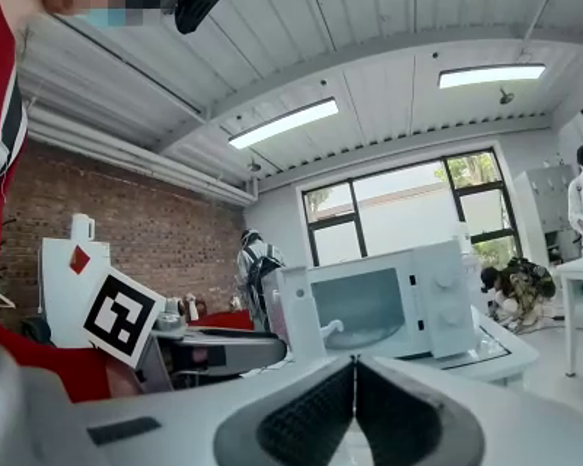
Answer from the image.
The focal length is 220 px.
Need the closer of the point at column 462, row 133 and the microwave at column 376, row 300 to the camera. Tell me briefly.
I'd say the microwave at column 376, row 300.
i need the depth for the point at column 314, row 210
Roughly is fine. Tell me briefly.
Looks like 4.0 m.
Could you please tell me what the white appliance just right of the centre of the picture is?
It is a microwave.
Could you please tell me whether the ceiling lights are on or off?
The ceiling lights are on.
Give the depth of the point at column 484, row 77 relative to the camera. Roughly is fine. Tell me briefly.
It's 1.3 m away.
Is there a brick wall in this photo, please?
Yes, there is a brick wall on the left side of the room.
